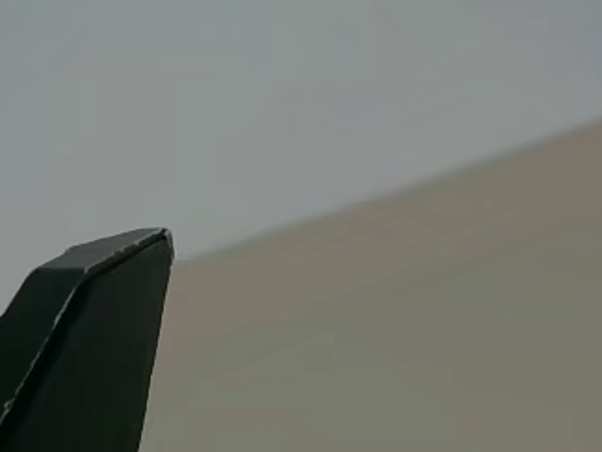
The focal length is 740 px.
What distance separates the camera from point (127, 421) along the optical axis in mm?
88

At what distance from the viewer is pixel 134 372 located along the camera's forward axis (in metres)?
0.090

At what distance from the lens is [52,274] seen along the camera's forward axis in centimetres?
7.8

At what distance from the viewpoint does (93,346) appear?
3.03 inches
